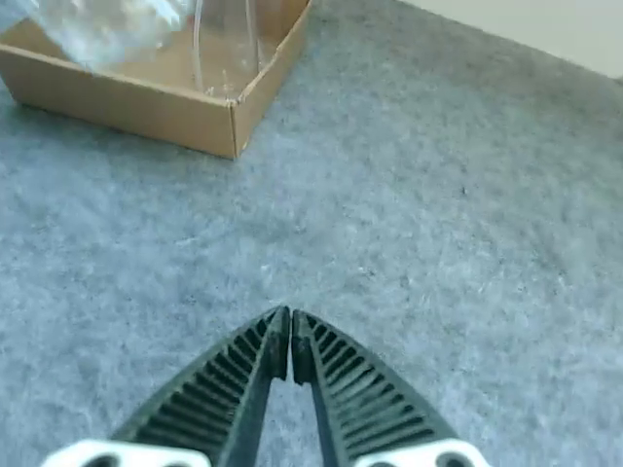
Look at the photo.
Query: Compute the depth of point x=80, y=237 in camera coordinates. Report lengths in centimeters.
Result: Around 22.6 cm.
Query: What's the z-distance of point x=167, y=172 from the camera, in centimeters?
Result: Around 25.9 cm.
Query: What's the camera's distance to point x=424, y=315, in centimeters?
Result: Around 21.8 cm.
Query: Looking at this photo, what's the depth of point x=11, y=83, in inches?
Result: Around 10.5 in.
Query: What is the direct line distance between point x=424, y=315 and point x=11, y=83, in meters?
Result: Around 0.280 m.
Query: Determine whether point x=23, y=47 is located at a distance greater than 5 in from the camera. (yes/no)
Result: Yes.
